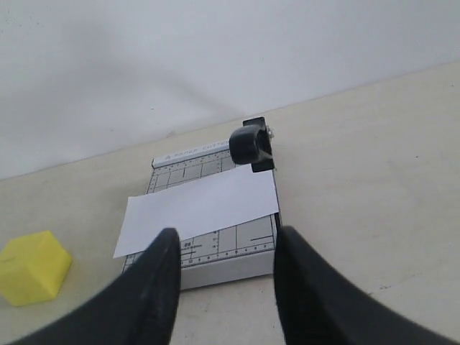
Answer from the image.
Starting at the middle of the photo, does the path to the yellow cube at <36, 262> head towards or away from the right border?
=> away from
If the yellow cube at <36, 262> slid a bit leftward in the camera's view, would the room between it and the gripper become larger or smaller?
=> larger
